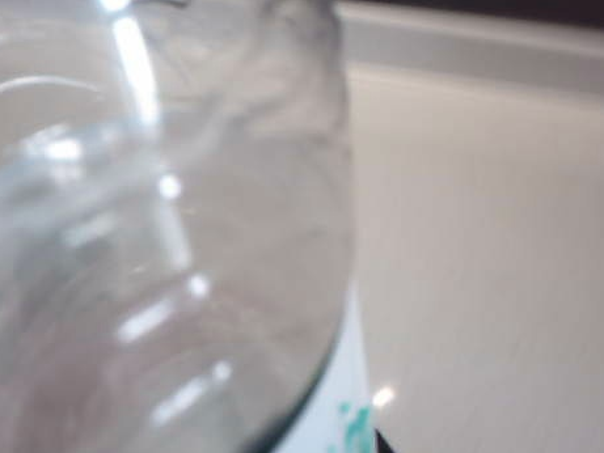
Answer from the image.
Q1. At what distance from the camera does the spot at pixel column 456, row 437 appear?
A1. 235 mm.

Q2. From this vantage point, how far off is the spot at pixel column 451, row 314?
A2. 294 mm.

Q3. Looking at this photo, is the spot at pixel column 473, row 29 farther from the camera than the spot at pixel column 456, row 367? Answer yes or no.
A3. Yes.

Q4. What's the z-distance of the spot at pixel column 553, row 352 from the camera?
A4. 281 mm.

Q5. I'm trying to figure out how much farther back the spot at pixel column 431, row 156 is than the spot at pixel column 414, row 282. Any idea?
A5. 126 mm.

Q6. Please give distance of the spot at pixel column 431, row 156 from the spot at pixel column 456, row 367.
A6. 208 mm.

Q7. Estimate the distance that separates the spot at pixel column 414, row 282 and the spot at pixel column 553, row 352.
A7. 71 mm.

